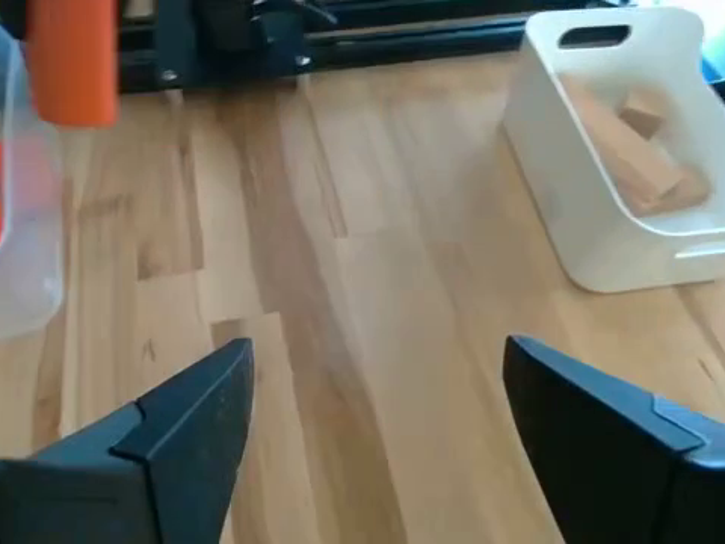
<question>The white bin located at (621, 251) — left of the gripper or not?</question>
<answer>no</answer>
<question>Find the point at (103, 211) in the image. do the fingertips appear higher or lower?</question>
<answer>lower</answer>
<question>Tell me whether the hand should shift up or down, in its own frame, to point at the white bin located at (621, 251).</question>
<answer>down</answer>
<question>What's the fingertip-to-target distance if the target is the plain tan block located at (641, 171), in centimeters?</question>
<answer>~33.3 cm</answer>
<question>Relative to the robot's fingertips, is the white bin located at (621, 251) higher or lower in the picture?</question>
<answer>higher</answer>
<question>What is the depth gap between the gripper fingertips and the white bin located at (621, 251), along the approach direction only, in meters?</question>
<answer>~0.176 m</answer>
